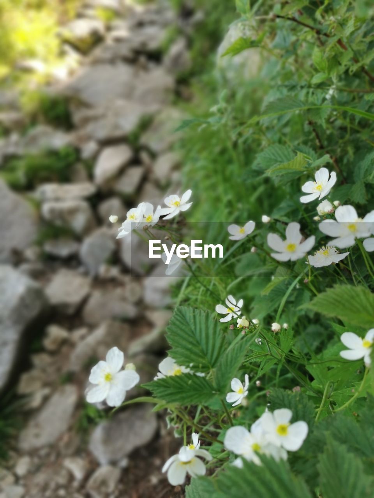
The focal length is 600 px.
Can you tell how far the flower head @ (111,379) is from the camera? 28.4cm
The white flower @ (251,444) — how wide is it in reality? 2.7cm
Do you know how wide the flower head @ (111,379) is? 2.6cm
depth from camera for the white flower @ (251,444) 24.7cm
